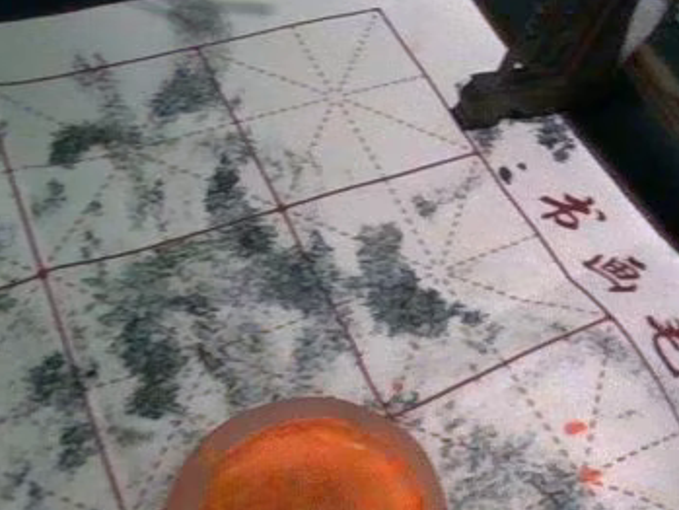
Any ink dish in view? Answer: Yes.
